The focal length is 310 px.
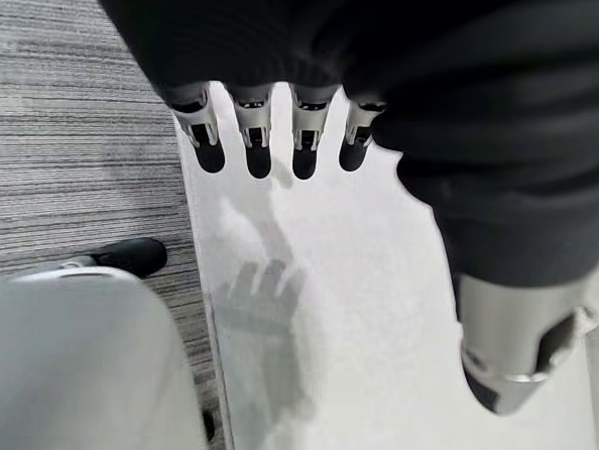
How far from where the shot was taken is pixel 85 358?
0.490 feet

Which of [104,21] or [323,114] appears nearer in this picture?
[323,114]

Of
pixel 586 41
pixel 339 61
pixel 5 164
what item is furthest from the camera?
pixel 5 164

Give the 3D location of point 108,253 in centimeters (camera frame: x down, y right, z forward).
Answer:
(5.0, -32.5, 53.9)

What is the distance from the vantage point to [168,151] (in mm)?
599

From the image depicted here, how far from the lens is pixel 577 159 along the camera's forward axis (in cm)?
4.9

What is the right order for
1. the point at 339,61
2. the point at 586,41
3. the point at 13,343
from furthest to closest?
1. the point at 13,343
2. the point at 339,61
3. the point at 586,41

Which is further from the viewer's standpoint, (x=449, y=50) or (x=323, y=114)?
(x=323, y=114)

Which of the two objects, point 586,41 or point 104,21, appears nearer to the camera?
point 586,41

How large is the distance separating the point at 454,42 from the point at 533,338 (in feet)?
0.197

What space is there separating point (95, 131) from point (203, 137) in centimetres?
52.3

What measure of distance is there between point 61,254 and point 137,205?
0.468ft

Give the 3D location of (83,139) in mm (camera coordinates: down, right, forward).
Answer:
(-144, -367, 552)

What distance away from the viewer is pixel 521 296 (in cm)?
6.2

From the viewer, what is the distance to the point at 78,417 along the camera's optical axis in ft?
0.423

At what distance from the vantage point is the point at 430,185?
2.43 inches

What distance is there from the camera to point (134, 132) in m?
0.580

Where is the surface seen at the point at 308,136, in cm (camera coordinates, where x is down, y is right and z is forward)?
(-4.6, 0.4, 16.9)

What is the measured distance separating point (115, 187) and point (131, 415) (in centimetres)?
50.6

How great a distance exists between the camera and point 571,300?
0.061 meters

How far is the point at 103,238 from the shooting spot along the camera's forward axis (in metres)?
0.549
